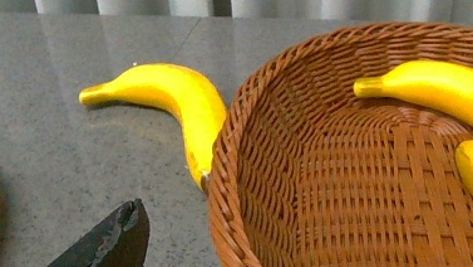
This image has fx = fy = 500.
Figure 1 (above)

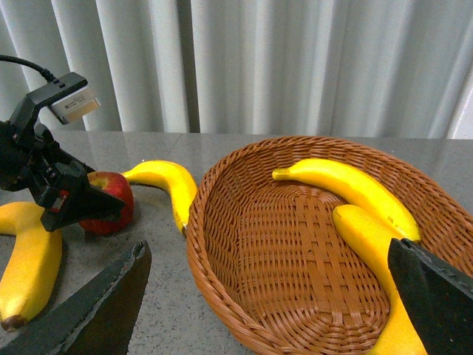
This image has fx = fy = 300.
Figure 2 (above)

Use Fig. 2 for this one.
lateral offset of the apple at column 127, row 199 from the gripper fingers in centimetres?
13.9 left
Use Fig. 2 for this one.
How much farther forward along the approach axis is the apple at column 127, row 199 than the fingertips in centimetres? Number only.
21.5
